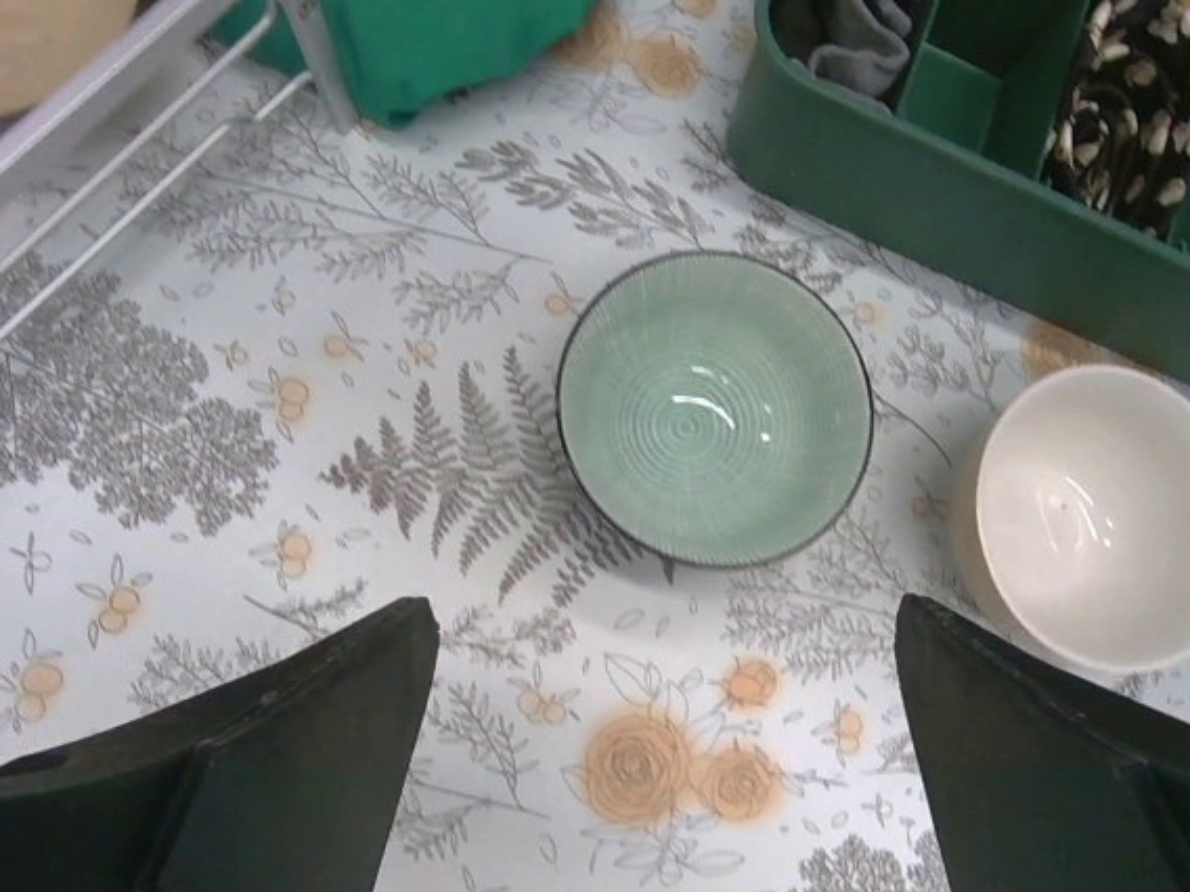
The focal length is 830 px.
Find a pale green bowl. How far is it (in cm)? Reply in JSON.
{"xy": [715, 386], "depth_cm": 32.9}
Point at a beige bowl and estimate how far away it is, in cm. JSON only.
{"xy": [53, 40], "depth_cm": 25.7}
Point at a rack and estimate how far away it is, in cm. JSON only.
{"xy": [38, 141], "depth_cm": 22.1}
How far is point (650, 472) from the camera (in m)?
0.32
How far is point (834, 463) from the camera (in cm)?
29.9
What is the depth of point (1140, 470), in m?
0.33
